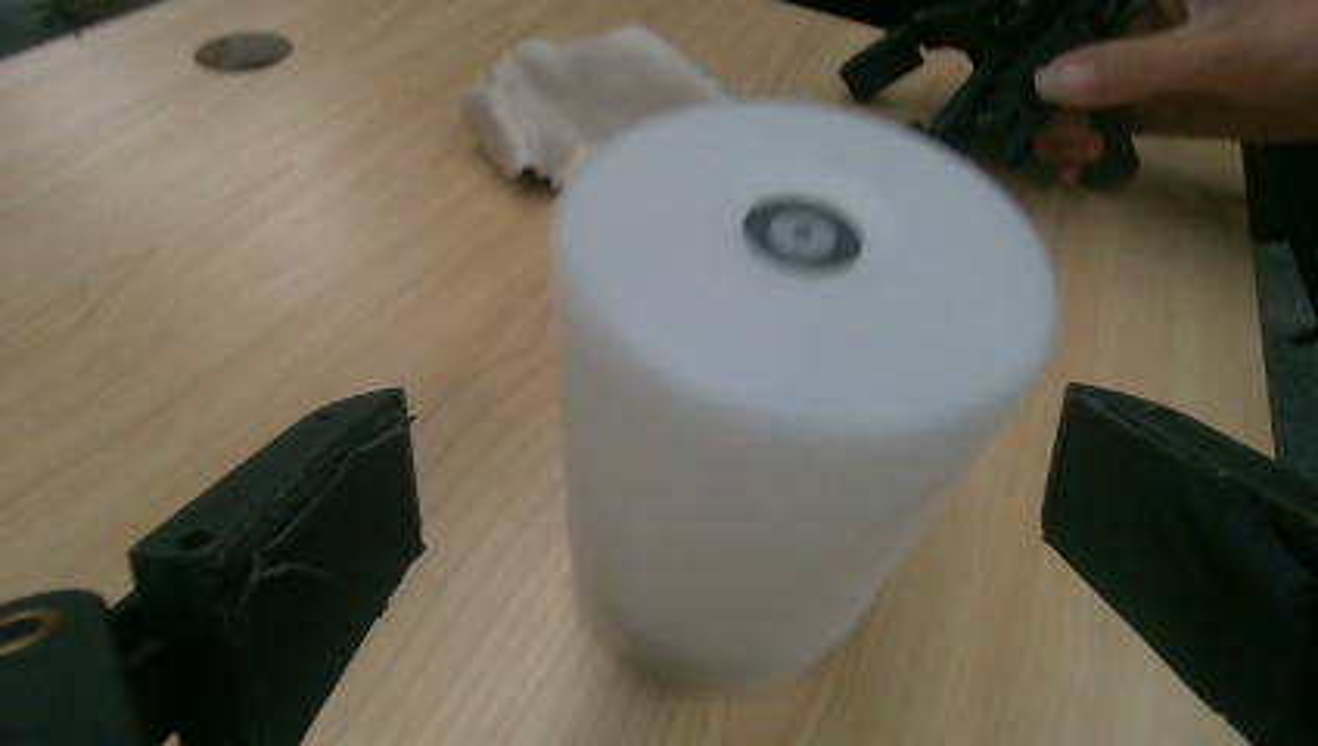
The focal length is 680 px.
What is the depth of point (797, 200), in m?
0.12
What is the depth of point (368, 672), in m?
0.17
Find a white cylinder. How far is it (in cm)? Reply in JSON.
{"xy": [803, 275], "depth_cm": 10.8}
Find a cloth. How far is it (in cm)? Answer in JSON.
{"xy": [561, 94], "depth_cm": 30.7}
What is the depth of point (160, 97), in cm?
33.6
